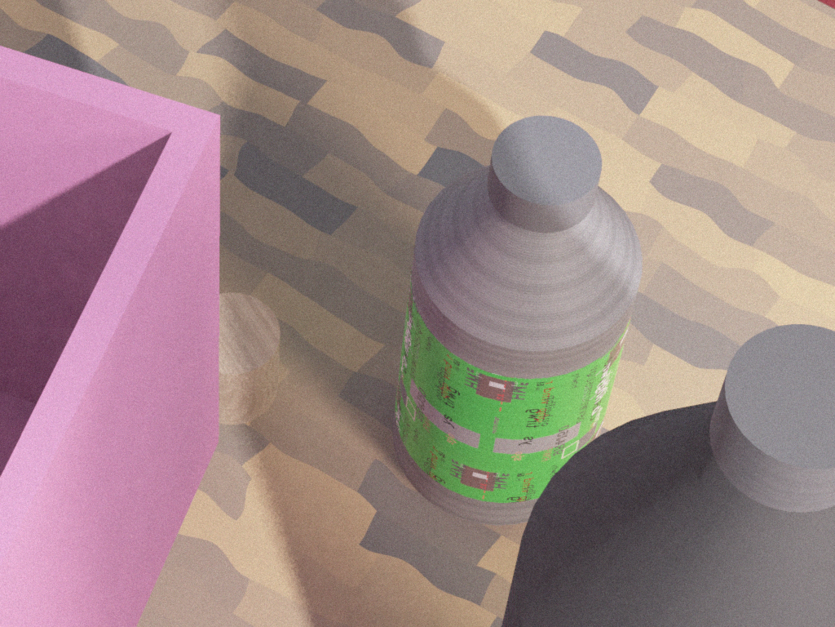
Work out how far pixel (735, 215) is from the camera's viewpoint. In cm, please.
84.1 centimetres.
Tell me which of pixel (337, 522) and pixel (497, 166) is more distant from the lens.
Pixel (337, 522).
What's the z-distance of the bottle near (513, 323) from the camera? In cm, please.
68.0 centimetres.
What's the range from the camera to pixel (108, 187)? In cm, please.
66.4 centimetres.
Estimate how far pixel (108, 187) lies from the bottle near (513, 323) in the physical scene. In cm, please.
11.7 centimetres.
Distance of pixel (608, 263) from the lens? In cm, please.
68.4 centimetres.
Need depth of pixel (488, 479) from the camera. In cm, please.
74.5 centimetres.
